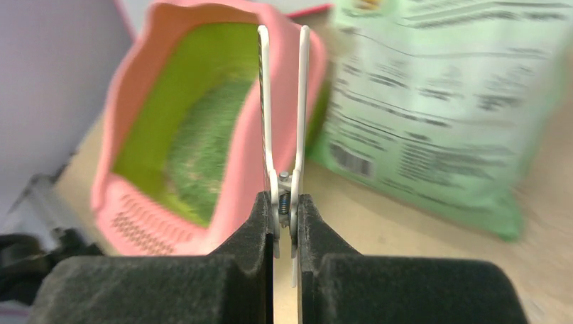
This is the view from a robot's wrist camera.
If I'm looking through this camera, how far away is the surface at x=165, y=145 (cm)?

52.2

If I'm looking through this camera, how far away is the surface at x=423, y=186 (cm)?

28.0

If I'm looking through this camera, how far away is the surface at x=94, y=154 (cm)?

62.3

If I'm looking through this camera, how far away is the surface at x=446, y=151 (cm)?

25.3

